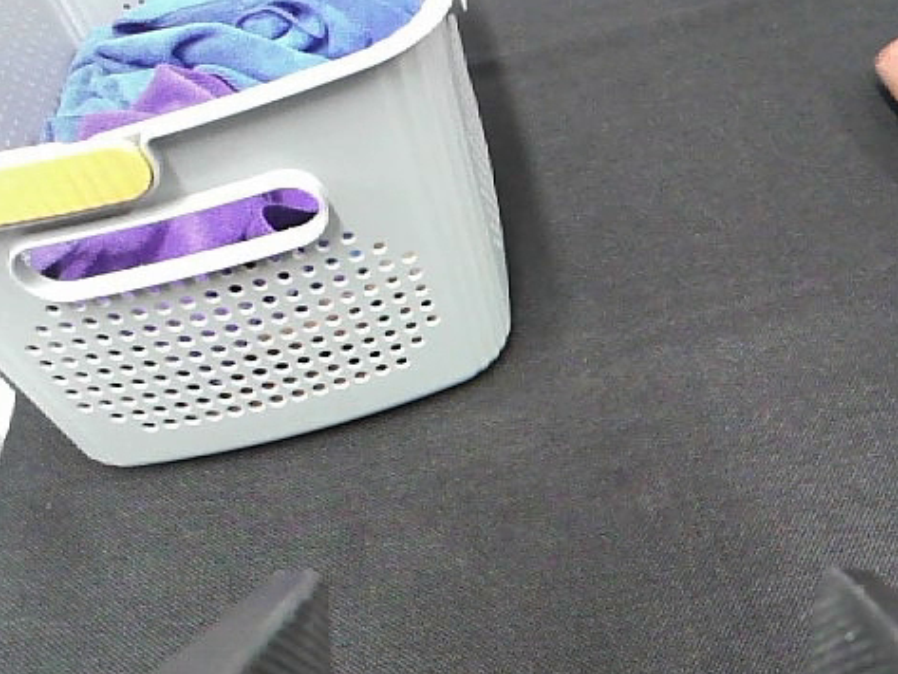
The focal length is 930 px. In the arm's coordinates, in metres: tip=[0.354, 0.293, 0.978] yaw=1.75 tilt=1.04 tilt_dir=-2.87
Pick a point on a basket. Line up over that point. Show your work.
Basket: at (333, 319)
Spot straight below the gripper: below the image
Gap right in the image ≈ -0.130 m
Gap up in the image ≈ 0.237 m
Image right, in the arm's axes = (cos(yaw), sin(yaw)) = (cos(1.75), sin(1.75)) = (-0.178, 0.984)
Image up, in the arm's axes = (-sin(yaw), cos(yaw)) = (-0.984, -0.178)
Move = gap right × image right + gap up × image up = -0.130 × (-0.178, 0.984) + 0.237 × (-0.984, -0.178) = (-0.210, -0.170) m
Target = tip + move = (0.354, 0.293) + (-0.210, -0.170) = (0.144, 0.123) m
Length of the move = √((-0.210)² + (-0.170)²) = 0.270 m
Lined up already (within 0.02 m)? 0.270 ≥ 0.02, so no
